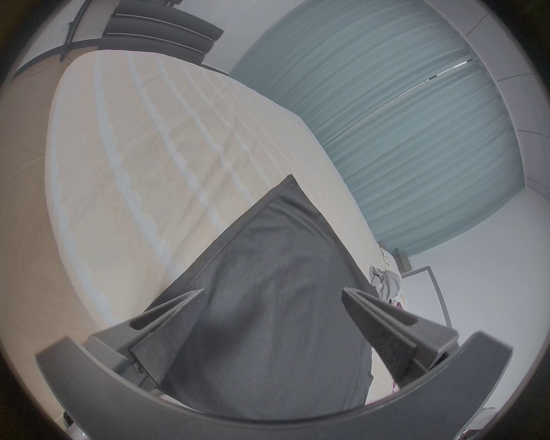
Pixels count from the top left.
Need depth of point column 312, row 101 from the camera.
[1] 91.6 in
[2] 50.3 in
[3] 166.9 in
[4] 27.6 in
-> [2] 50.3 in
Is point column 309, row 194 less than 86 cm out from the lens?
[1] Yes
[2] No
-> [1] Yes
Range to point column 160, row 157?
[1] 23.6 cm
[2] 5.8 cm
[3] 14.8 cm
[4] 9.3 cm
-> [3] 14.8 cm
